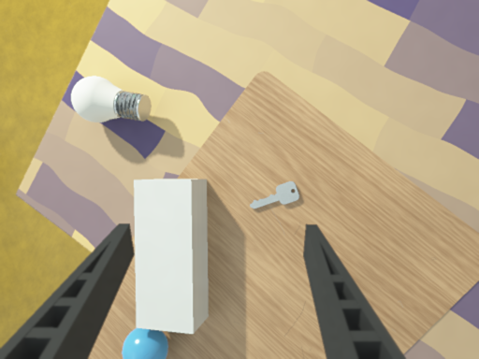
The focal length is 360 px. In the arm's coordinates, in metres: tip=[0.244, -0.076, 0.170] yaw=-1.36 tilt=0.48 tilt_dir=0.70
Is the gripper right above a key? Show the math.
Key: pixel (281, 195)
Where the gripper would land: (287, 199)
Offset right in the picture ≈ -0.005 m
Offset up in the picture ≈ 0.003 m
Picture right, in the arm's axes = (cos(yaw), sin(yaw)) = (cos(-1.36), sin(-1.36)) = (0.209, -0.978)
Picture up, in the arm's axes = (-sin(yaw), cos(yaw)) = (0.978, 0.209)
Move = offset right * picture right + offset up * picture up = -0.005 * (0.209, -0.978) + 0.003 * (0.978, 0.209) = (0.002, 0.006) m
Target = tip + move = (0.244, -0.076) + (0.002, 0.006) = (0.246, -0.070) m
Length of the move = sqrt(0.002^2 + 0.006^2) = 0.006 m
Lined up (within 0.02 m)? 0.006 < 0.02, so yes
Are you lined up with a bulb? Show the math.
Bulb: pixel (108, 101)
Where the gripper would land: (287, 199)
Offset right in the picture ≈ -0.164 m
Offset up in the picture ≈ 0.090 m
Picture right, in the arm's axes = (cos(yaw), sin(yaw)) = (cos(-1.36), sin(-1.36)) = (0.209, -0.978)
Picture up, in the arm's axes = (-sin(yaw), cos(yaw)) = (0.978, 0.209)
Move = offset right * picture right + offset up * picture up = -0.164 * (0.209, -0.978) + 0.090 * (0.978, 0.209) = (0.054, 0.179) m
Target = tip + move = (0.244, -0.076) + (0.054, 0.179) = (0.298, 0.103) m
Length of the move = sqrt(0.054^2 + 0.179^2) = 0.187 m
Lined up (within 0.02 m)? 0.187 >= 0.02, so no
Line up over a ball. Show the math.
Ball: pixel (145, 344)
Where the gripper would land: (287, 199)
Offset right in the picture ≈ -0.126 m
Offset up in the picture ≈ -0.134 m
Picture right, in the arm's axes = (cos(yaw), sin(yaw)) = (cos(-1.36), sin(-1.36)) = (0.209, -0.978)
Picture up, in the arm's axes = (-sin(yaw), cos(yaw)) = (0.978, 0.209)
Move = offset right * picture right + offset up * picture up = -0.126 * (0.209, -0.978) + (-0.134) * (0.978, 0.209) = (-0.157, 0.095) m
Target = tip + move = (0.244, -0.076) + (-0.157, 0.095) = (0.087, 0.019) m
Length of the move = sqrt((-0.157)^2 + 0.095^2) = 0.184 m
Already lined up (within 0.02 m)? 0.184 >= 0.02, so no
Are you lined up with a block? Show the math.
Block: pixel (171, 254)
Where the gripper would land: (287, 199)
Offset right in the picture ≈ -0.097 m
Offset up in the picture ≈ -0.049 m
Picture right, in the arm's axes = (cos(yaw), sin(yaw)) = (cos(-1.36), sin(-1.36)) = (0.209, -0.978)
Picture up, in the arm's axes = (-sin(yaw), cos(yaw)) = (0.978, 0.209)
Move = offset right * picture right + offset up * picture up = -0.097 * (0.209, -0.978) + (-0.049) * (0.978, 0.209) = (-0.068, 0.085) m
Target = tip + move = (0.244, -0.076) + (-0.068, 0.085) = (0.176, 0.009) m
Length of the move = sqrt((-0.068)^2 + 0.085^2) = 0.109 m
Lined up (within 0.02 m)? 0.109 >= 0.02, so no
